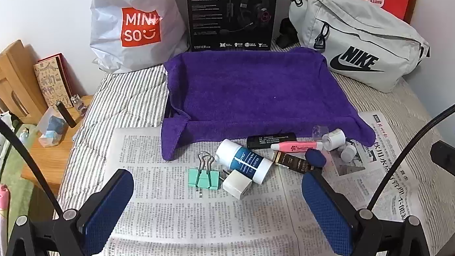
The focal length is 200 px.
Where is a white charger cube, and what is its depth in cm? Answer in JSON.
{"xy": [237, 184], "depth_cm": 24.3}
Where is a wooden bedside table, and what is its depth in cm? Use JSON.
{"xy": [49, 151], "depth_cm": 48.9}
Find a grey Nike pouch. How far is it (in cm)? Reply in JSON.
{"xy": [359, 39], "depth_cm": 36.1}
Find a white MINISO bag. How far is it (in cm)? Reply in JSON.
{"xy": [133, 16], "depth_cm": 35.1}
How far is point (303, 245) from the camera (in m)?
0.20
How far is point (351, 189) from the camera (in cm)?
24.4
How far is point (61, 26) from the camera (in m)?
0.48
